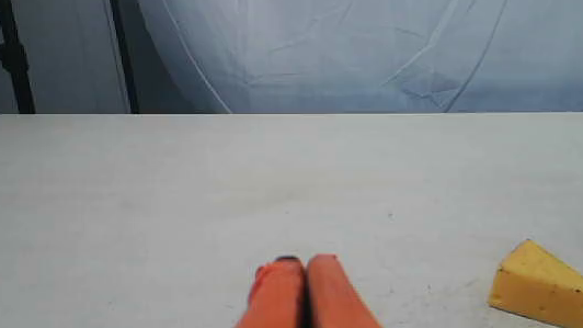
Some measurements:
Operator: Relative to the gripper, how far over to the left or right is the cheese @ (547, 286)?
[A] right: 0.16 meters
[B] left: 0.16 meters
Robot: A
Operator: What's the depth to the cheese @ (547, 286)?
[A] 0.11 meters
[B] 0.36 meters
[C] 0.20 meters
[D] 0.64 meters
Robot: B
